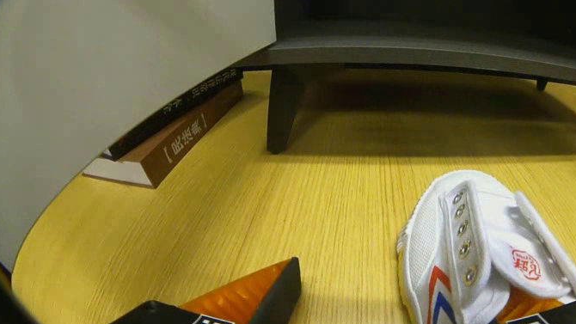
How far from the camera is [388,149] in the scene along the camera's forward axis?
0.878 feet

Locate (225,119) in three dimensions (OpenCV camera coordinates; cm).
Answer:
(-9.1, -6.5, 38.2)

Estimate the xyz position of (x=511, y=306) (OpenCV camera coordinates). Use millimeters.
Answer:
(82, 71, 69)

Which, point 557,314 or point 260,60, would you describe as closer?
point 557,314

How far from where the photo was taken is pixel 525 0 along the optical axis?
249mm

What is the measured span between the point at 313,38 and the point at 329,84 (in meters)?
0.219

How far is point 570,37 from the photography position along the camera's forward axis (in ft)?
0.721

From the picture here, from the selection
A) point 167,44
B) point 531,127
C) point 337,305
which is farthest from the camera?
point 531,127

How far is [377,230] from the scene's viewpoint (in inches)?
7.39

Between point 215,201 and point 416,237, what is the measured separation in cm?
17.7

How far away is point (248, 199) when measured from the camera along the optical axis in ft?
0.795

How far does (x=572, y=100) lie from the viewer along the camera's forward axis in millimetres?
289

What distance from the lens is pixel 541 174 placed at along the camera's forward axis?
181 millimetres

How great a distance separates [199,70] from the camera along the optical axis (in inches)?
5.12

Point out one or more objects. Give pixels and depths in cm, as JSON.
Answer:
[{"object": "white shoe", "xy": [470, 281], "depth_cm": 8.3}]

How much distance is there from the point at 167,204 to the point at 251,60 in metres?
0.170

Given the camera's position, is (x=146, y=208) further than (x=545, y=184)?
Yes
